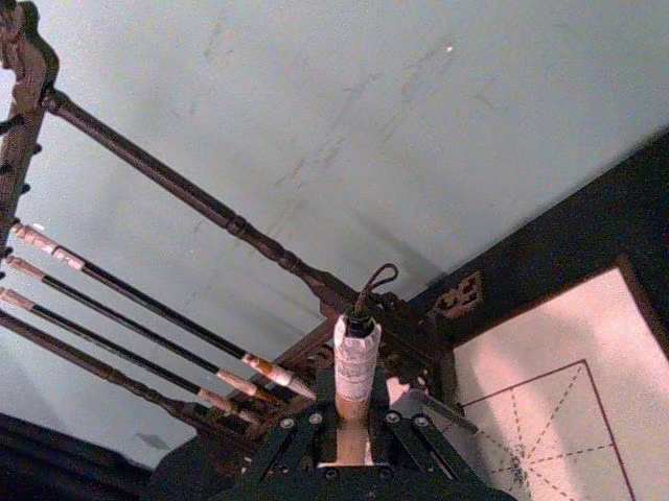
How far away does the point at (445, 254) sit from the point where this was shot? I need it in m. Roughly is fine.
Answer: 0.40 m
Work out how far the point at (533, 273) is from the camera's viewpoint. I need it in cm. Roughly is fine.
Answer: 31 cm
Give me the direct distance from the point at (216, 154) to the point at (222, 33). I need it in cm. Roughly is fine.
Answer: 10 cm
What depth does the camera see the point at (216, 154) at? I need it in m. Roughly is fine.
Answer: 0.36 m
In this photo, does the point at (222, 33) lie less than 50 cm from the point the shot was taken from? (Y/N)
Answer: Y
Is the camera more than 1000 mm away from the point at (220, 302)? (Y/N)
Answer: N
